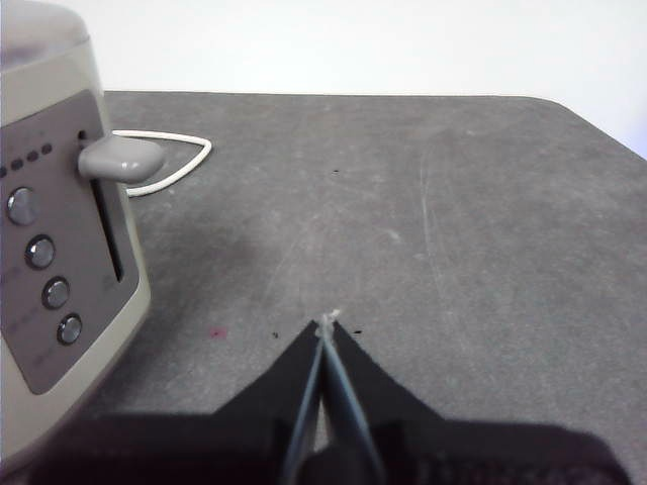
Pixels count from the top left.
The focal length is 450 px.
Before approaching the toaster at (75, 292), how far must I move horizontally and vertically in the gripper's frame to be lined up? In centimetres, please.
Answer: left: 11.2, down: 2.1
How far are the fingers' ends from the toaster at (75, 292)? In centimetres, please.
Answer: 13.0
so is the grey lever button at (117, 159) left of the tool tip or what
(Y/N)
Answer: Y
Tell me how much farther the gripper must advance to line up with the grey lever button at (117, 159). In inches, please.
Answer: 2.9
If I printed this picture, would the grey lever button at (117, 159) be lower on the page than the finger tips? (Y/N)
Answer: N
